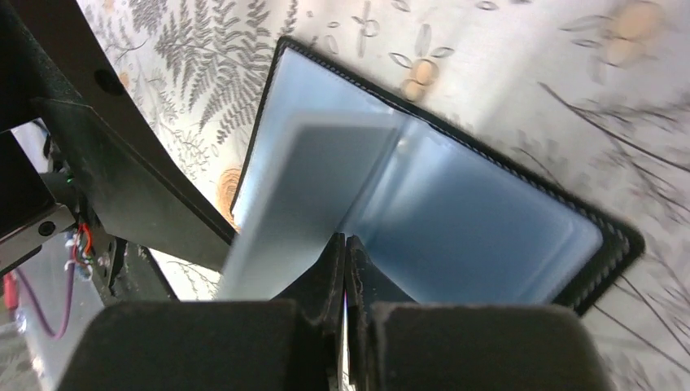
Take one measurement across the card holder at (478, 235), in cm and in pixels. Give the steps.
Physical size ≈ 17.3 cm
Edges: (250, 138), (638, 255)
Apparent size = √((638 − 250)² + (255 − 138)²) = 405 px
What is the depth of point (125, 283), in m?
0.330
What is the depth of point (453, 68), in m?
0.123
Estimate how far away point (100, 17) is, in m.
0.305
